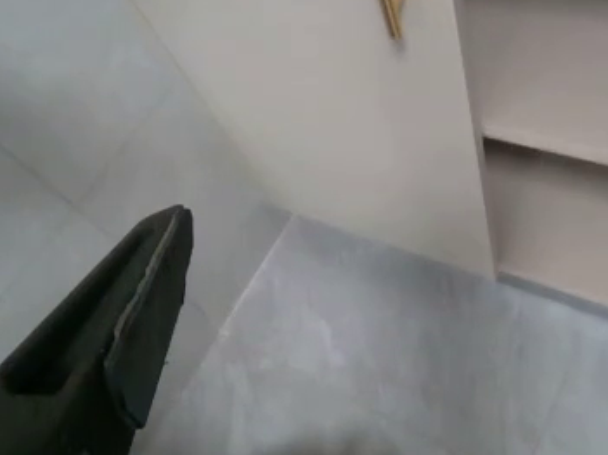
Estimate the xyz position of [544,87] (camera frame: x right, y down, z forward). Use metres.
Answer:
(0.229, -0.134, 0.516)

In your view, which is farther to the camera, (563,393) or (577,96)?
(563,393)

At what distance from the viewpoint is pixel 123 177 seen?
2.493 feet

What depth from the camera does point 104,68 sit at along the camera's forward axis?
0.690 metres

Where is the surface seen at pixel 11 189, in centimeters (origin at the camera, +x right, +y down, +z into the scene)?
(-31.7, -4.1, 65.6)

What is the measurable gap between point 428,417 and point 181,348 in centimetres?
42.0

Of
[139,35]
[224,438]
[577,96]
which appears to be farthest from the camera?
[224,438]

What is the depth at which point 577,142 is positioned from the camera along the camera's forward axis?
1.549 feet

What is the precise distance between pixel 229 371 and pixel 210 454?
0.140 m

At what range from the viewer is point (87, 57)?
67.0cm

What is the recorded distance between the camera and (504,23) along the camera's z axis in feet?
1.892

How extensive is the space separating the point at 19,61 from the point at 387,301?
0.611 m

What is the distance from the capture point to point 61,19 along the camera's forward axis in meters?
0.636

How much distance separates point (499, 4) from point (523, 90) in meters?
0.129

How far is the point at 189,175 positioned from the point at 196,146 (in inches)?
1.73

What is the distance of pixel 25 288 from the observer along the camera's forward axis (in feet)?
2.323

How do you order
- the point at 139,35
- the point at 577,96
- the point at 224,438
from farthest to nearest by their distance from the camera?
1. the point at 224,438
2. the point at 139,35
3. the point at 577,96

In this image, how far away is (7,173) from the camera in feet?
2.124

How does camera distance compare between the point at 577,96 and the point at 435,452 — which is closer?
the point at 577,96

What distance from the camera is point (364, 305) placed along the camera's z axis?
95.2 centimetres

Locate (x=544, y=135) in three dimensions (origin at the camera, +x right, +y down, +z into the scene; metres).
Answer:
(0.217, -0.083, 0.488)

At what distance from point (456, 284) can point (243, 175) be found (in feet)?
1.270
